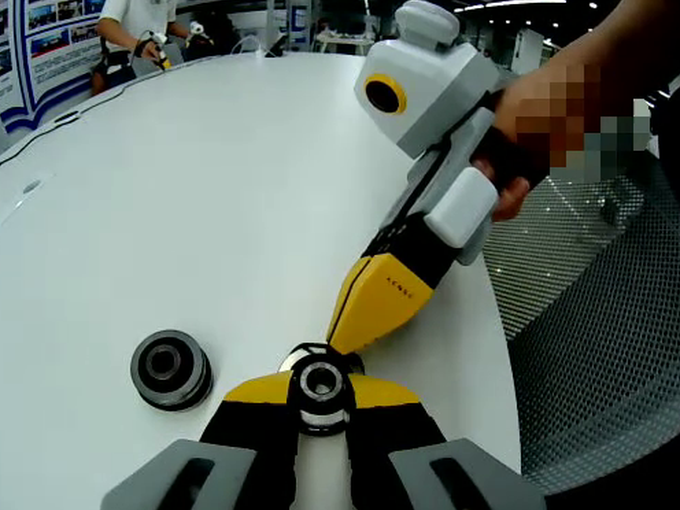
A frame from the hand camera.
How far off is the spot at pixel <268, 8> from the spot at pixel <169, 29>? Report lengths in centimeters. 92.3 centimeters
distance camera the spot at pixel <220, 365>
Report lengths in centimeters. 14.1 centimeters
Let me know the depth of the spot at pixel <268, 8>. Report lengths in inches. 61.9 inches
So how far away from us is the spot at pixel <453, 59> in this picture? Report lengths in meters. 0.118 meters
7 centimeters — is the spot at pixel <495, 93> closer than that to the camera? no
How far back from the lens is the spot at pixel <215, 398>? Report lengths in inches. 5.0 inches
